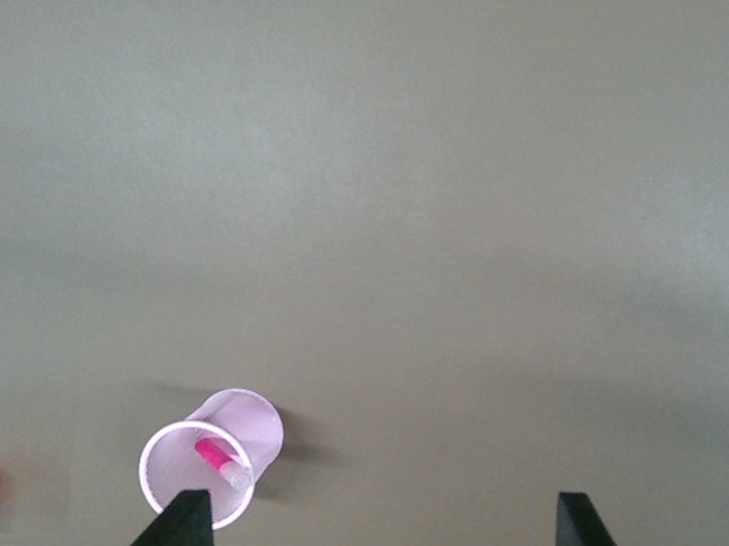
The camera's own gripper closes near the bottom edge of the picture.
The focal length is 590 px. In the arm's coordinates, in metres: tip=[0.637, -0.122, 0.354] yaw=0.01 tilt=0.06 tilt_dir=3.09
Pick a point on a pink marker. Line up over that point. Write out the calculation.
Pink marker: at (234, 474)
Spot straight below the gripper: (437, 342)
Gap right in the image: about -0.148 m
Gap up in the image: about -0.082 m
Image right, in the arm's axes = (cos(yaw), sin(yaw)) = (cos(0.01), sin(0.01)) = (1.000, 0.010)
Image up, in the arm's axes = (-sin(yaw), cos(yaw)) = (-0.010, 1.000)
Move = gap right * image right + gap up * image up = -0.148 * (1.000, 0.010) + (-0.082) * (-0.010, 1.000) = (-0.147, -0.083) m
Goal = tip + move = (0.637, -0.122) + (-0.147, -0.083) = (0.490, -0.205) m
Distance to move = sqrt((-0.147)^2 + (-0.083)^2) = 0.169 m
Lined up before the move (within 0.02 m)? 0.169 >= 0.02, so no
